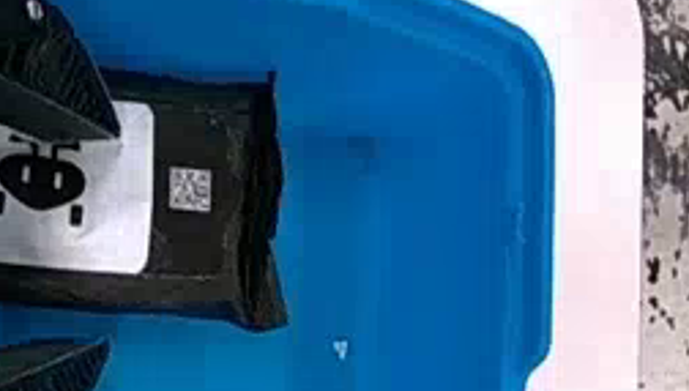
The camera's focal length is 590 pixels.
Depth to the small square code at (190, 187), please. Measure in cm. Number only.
19.5

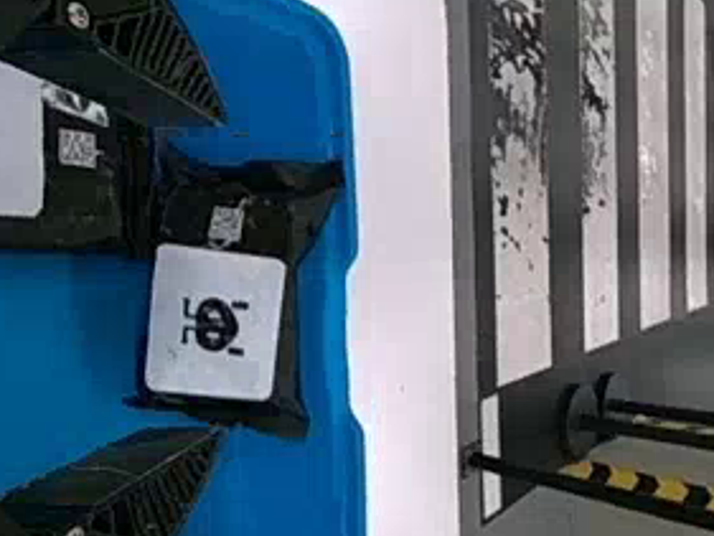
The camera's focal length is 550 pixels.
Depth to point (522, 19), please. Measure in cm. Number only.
197.3

